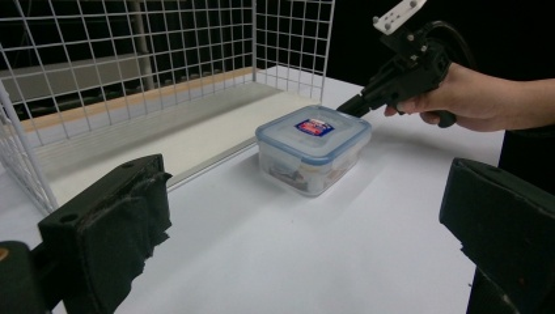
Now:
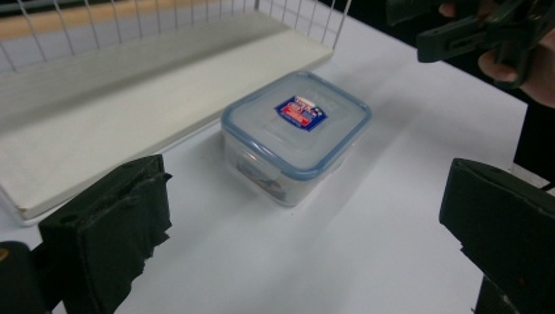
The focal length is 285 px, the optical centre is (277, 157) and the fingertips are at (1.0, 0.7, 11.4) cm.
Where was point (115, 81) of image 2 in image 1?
[143, 138]
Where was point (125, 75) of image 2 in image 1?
[150, 133]
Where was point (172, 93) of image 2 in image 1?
[189, 141]
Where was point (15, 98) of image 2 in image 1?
[68, 155]
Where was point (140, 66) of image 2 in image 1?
[162, 126]
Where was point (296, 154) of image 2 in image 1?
[312, 149]
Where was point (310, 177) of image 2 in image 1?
[324, 162]
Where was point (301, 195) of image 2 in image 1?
[321, 186]
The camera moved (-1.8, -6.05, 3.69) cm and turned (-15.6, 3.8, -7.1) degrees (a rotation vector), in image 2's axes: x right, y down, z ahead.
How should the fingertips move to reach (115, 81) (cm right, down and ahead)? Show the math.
Match in image 1: (143, 138)
Lens distortion: small
Without the rotation = (143, 138) rotated by (15.6, -3.8, 7.1) degrees = (118, 34)
Disparity in y = 34 − 81 = -47 px
Pixels from centre = 34 − 157 = -123 px
Depth = (focal length × move down − pixels from centre × move ahead) / disparity = (285 × (-6.05) − (-123) × 3.69) / (-47) = (-1724.25 − (-453.87)) / (-47) = -1270.38 / (-47) = 27.0 cm
Right of the camera ≈ -15.5 cm
Down from the camera ≈ -7.2 cm
From the fingertips = (right, down, depth) − fingertips = (-15.5, -7.2, 27.0) − (1.0, 0.7, 11.4) = (-16.5, -7.9, 15.6) cm
Between the fingers? no
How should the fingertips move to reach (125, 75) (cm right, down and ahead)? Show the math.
Match in image 1: (150, 133)
Lens distortion: small
Without the rotation = (150, 133) rotated by (15.6, -3.8, 7.1) degrees = (126, 30)
Disparity in y = 30 − 75 = -45 px
Pixels from centre = 30 − 157 = -127 px
Depth = (focal length × move down − pixels from centre × move ahead) / disparity = (285 × (-6.05) − (-127) × 3.69) / (-45) = (-1724.25 − (-468.63)) / (-45) = -1255.62 / (-45) = 27.9 cm
Right of the camera ≈ -15.1 cm
Down from the camera ≈ -8.1 cm
From the fingertips = (right, down, depth) − fingertips = (-15.1, -8.1, 27.9) − (1.0, 0.7, 11.4) = (-16.1, -8.8, 16.5) cm
Between the fingers? no
